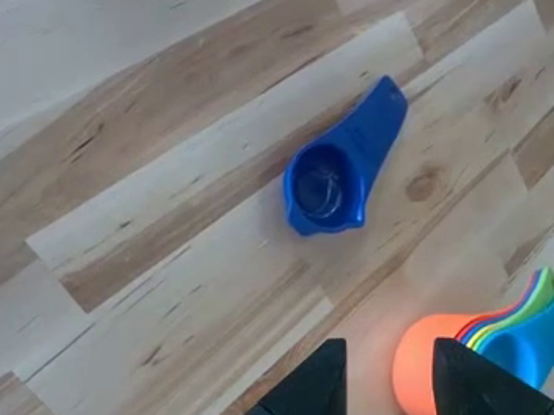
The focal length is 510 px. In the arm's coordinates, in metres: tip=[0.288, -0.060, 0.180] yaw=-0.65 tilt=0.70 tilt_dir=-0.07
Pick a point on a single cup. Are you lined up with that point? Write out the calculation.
Single cup: at (339, 165)
Where the gripper would land if lowered vertically: (160, 315)
Offset right in the picture: about 0.100 m
Offset up in the picture: about 0.088 m
Picture right, in the arm's axes = (cos(yaw), sin(yaw)) = (cos(-0.65), sin(-0.65)) = (0.796, -0.605)
Picture up, in the arm's axes = (-sin(yaw), cos(yaw)) = (0.605, 0.796)
Move = offset right * picture right + offset up * picture up = 0.100 * (0.796, -0.605) + 0.088 * (0.605, 0.796) = (0.133, 0.010) m
Goal = tip + move = (0.288, -0.060) + (0.133, 0.010) = (0.421, -0.050) m
Distance to move = sqrt(0.133^2 + 0.010^2) = 0.133 m
Lined up (within 0.02 m)? 0.133 >= 0.02, so no
